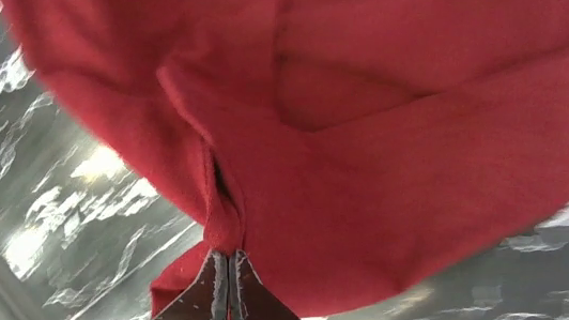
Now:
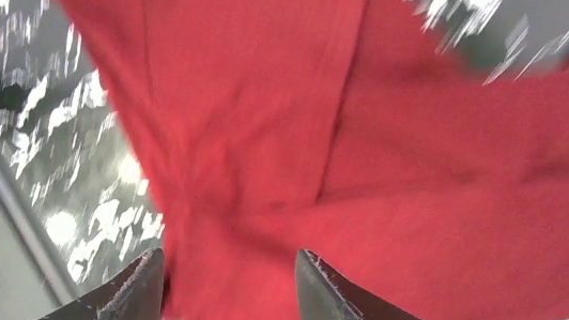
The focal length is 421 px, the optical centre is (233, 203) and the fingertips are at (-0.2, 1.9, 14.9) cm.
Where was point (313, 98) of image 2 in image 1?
[250, 30]
